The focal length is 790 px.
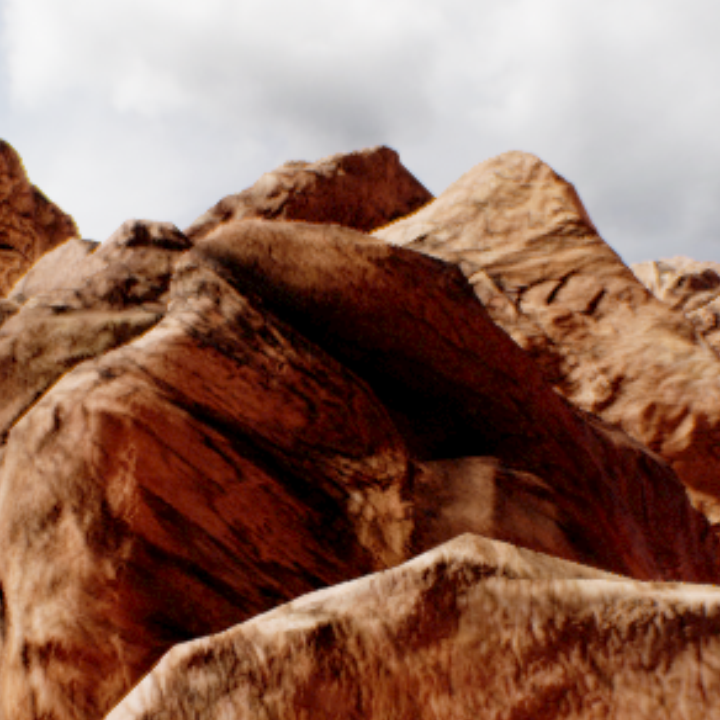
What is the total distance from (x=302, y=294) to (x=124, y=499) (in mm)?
4956

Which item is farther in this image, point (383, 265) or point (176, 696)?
point (383, 265)

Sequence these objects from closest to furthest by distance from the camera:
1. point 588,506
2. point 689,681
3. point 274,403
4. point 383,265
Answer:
point 689,681
point 274,403
point 588,506
point 383,265

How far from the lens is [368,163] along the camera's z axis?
231ft

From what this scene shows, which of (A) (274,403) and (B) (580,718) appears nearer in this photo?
(B) (580,718)

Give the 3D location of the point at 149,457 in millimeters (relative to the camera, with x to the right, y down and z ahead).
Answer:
(-2152, 995, 7796)

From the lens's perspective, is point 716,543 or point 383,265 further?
point 716,543

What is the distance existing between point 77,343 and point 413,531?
597cm

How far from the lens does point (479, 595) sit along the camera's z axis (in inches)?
190

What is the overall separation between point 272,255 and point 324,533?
15.3 ft

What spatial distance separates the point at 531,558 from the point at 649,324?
37.8 meters

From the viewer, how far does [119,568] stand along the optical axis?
7.02 metres

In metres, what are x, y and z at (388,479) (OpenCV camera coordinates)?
(0.33, 1.55, 9.99)

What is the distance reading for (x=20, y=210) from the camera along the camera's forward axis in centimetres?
3839

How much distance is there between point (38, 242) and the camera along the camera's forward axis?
128ft

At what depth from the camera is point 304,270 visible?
39.1ft

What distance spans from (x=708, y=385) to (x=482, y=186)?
18.4m

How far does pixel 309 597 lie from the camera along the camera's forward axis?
5349 mm

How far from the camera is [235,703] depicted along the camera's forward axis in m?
4.58

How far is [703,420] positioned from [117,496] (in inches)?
1313

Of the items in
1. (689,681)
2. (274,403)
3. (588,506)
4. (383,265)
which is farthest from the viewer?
(383,265)

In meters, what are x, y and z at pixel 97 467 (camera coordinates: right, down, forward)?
(-2.63, 1.07, 7.59)

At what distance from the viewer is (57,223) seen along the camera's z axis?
4140 centimetres
